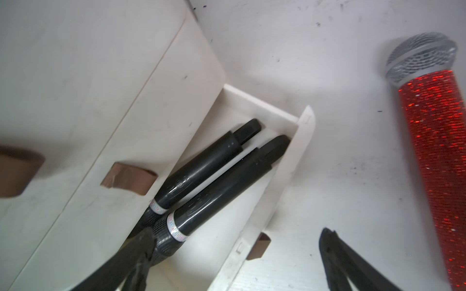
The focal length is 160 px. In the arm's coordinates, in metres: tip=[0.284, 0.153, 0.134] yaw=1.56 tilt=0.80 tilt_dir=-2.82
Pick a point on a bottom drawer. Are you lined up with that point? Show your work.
Bottom drawer: at (206, 263)
Going straight down, the gripper lands at: (254, 223)
Offset right in the picture ≈ -0.083 m
Offset up in the picture ≈ -0.062 m
Picture right, in the arm's axes = (cos(yaw), sin(yaw)) = (cos(1.56), sin(1.56)) = (0.011, 1.000)
Picture up, in the arm's axes = (-sin(yaw), cos(yaw)) = (-1.000, 0.011)
Move = offset right * picture right + offset up * picture up = -0.083 * (0.011, 1.000) + (-0.062) * (-1.000, 0.011) = (0.061, -0.084) m
Target = tip + move = (0.284, 0.153) + (0.061, -0.084) = (0.345, 0.069) m
Length of the move = sqrt(0.061^2 + (-0.084)^2) = 0.104 m
Lined up (within 0.02 m)? 0.104 >= 0.02, so no
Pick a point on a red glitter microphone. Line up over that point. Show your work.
Red glitter microphone: at (420, 62)
Going straight down, the gripper lands at: (254, 223)
Offset right in the picture ≈ 0.162 m
Offset up in the picture ≈ 0.143 m
Picture right, in the arm's axes = (cos(yaw), sin(yaw)) = (cos(1.56), sin(1.56)) = (0.011, 1.000)
Picture up, in the arm's axes = (-sin(yaw), cos(yaw)) = (-1.000, 0.011)
Move = offset right * picture right + offset up * picture up = 0.162 * (0.011, 1.000) + 0.143 * (-1.000, 0.011) = (-0.141, 0.164) m
Target = tip + move = (0.284, 0.153) + (-0.141, 0.164) = (0.143, 0.317) m
Length of the move = sqrt((-0.141)^2 + 0.164^2) = 0.216 m
Lined up before moving (within 0.02 m)? 0.216 >= 0.02, so no
